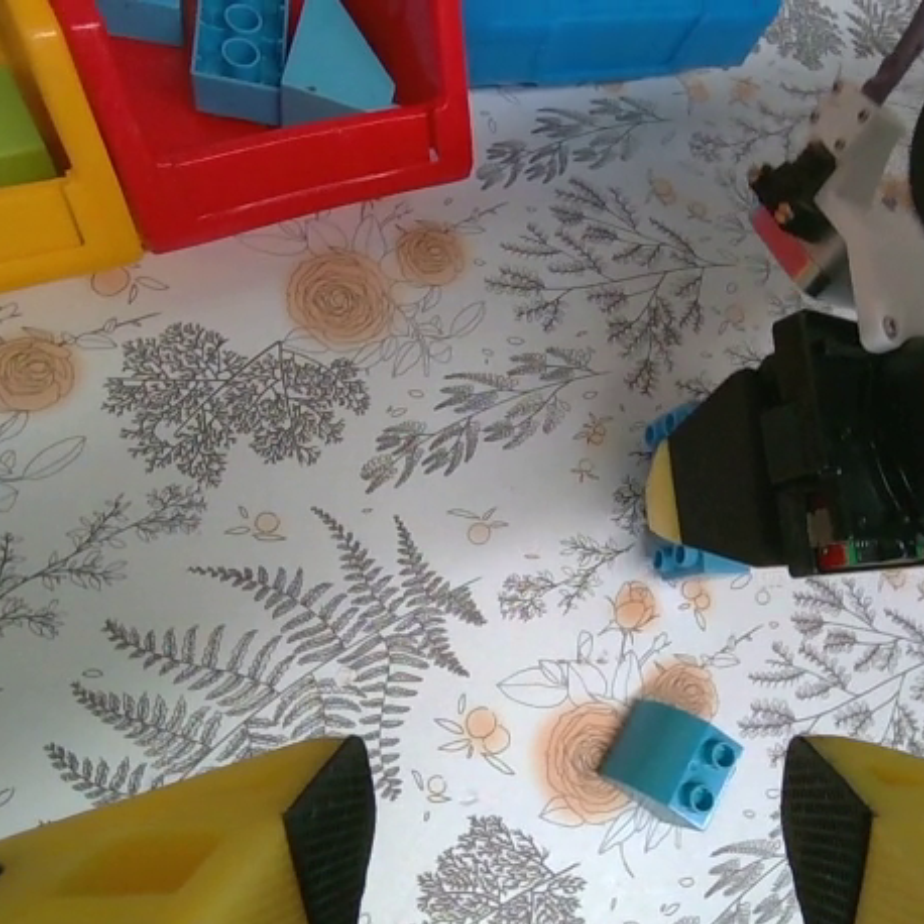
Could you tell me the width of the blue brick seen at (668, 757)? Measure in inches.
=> 1.6 inches.
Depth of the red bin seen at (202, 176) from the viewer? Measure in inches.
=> 9.8 inches.
